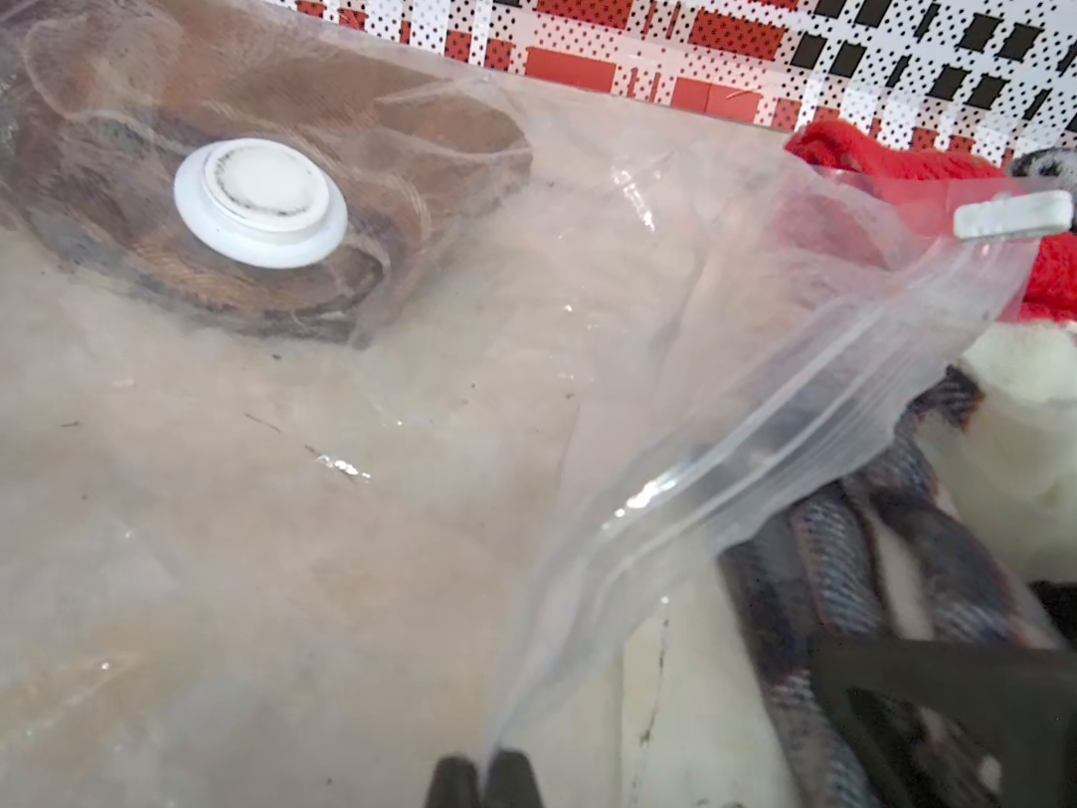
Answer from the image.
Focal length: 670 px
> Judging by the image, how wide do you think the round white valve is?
6.1 centimetres
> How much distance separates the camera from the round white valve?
About 24.2 centimetres.
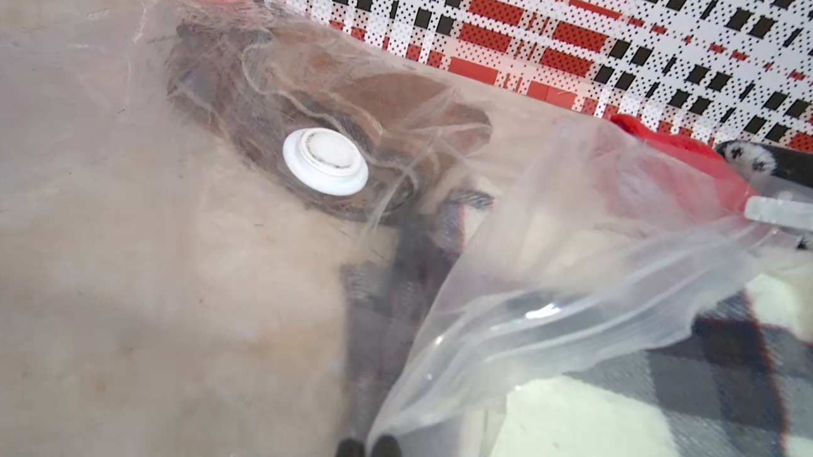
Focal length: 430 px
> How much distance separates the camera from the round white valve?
About 29.1 centimetres.
